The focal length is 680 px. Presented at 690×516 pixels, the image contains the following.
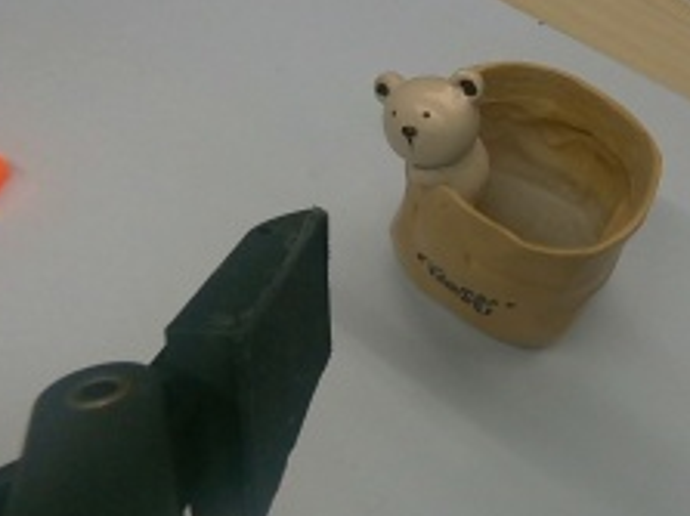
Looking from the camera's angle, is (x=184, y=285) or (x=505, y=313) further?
(x=184, y=285)

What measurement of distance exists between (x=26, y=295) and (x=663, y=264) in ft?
0.819

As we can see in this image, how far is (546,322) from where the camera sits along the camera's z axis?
8.90 inches

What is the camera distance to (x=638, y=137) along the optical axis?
0.655ft

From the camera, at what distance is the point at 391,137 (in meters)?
0.189

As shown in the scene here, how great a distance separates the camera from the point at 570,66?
1.033ft

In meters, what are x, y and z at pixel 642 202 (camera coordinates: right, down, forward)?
(0.090, -0.017, 0.192)

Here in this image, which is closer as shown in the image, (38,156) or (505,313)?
(505,313)

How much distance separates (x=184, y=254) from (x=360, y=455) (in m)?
0.108

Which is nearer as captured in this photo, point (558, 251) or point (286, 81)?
point (558, 251)

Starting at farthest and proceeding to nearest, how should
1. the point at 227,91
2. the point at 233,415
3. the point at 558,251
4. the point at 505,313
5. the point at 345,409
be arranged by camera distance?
the point at 227,91
the point at 345,409
the point at 505,313
the point at 558,251
the point at 233,415

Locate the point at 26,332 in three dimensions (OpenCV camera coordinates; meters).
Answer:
(-0.115, 0.027, 0.272)

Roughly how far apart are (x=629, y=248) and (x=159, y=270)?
18.9 centimetres

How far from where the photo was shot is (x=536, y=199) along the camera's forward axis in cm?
23.9

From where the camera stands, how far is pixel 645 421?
0.753 feet

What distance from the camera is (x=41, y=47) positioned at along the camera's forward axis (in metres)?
0.347

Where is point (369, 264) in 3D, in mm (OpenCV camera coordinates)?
(11, 2, 272)

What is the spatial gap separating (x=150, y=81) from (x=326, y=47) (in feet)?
0.276

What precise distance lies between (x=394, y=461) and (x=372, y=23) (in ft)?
0.713

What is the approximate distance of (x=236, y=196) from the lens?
0.966ft

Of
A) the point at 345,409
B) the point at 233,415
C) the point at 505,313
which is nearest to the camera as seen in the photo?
the point at 233,415

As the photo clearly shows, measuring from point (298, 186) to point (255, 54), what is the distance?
0.278 ft

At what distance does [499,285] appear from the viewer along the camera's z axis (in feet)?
0.690
